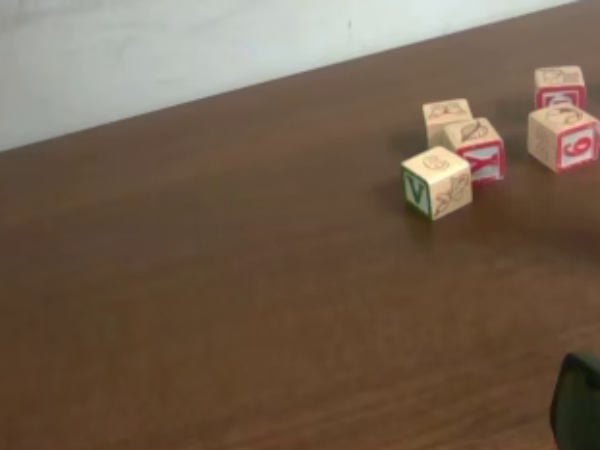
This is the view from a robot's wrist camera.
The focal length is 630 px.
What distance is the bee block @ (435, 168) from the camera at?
Approximately 380 millimetres
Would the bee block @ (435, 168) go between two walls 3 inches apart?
Yes
